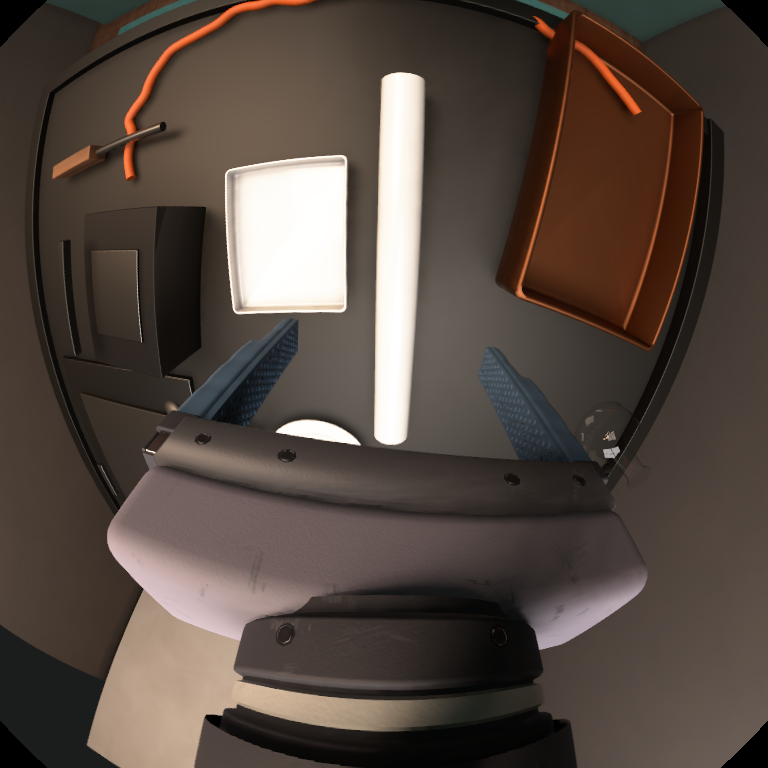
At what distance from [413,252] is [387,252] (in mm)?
29

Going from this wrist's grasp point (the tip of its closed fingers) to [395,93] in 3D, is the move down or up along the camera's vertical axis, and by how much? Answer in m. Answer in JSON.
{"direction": "up", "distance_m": 0.293}

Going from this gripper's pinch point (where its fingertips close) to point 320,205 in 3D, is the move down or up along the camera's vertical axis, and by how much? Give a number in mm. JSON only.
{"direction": "up", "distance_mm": 199}

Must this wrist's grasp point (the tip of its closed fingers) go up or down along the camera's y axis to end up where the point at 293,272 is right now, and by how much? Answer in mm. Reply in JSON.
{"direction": "up", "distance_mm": 123}

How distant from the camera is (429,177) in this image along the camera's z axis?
319 millimetres

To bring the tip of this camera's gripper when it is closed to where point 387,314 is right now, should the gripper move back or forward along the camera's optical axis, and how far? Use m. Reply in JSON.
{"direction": "forward", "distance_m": 0.150}

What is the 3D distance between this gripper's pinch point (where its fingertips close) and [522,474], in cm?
14.3

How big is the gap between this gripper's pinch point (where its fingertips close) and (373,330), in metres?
0.22

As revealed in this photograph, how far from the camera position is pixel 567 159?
0.28 metres

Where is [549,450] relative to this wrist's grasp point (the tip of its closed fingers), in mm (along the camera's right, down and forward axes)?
(63, 52, -95)

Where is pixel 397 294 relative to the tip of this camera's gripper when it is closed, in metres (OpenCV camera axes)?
(0.010, -0.078, 0.136)

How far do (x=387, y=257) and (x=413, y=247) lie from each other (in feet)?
0.10

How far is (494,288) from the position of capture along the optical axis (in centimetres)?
38.4

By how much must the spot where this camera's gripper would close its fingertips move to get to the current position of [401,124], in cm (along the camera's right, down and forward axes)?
(1.4, -25.5, 4.2)

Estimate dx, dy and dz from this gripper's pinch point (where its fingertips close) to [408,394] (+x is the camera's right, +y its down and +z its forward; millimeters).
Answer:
(28, 39, 211)

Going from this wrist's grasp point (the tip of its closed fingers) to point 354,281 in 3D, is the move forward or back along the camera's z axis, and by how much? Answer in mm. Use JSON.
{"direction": "forward", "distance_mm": 179}

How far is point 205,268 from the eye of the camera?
373mm

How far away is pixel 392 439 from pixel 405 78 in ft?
1.55

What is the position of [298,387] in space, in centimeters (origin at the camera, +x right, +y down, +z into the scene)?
(-13.2, 0.5, 46.3)

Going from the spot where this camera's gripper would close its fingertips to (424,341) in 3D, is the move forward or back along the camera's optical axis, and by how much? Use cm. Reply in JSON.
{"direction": "forward", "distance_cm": 21.7}
